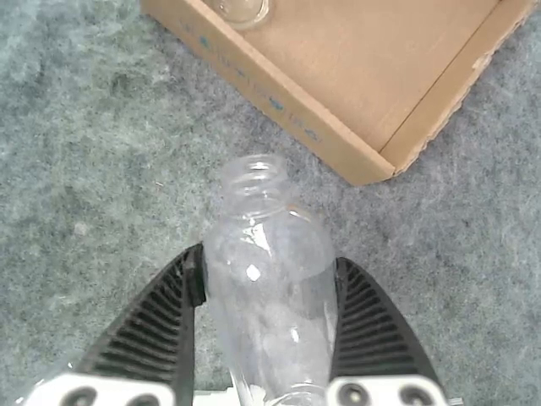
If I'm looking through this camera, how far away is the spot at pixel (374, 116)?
22.6 centimetres.
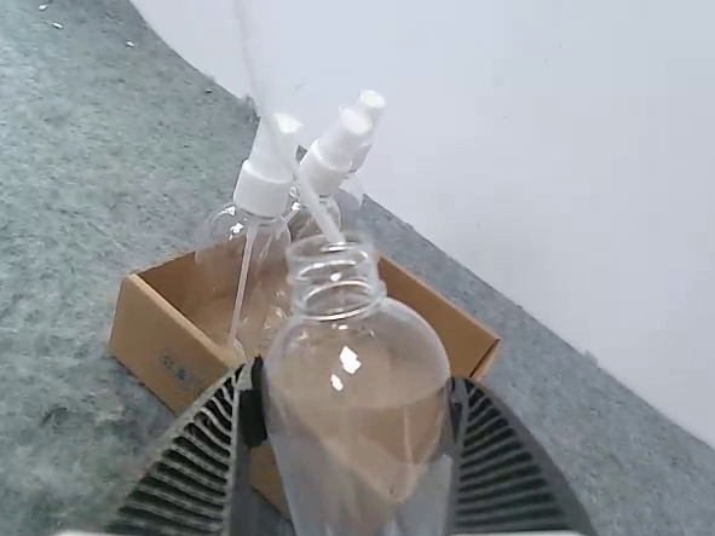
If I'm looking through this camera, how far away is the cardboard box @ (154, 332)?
25.3 centimetres.
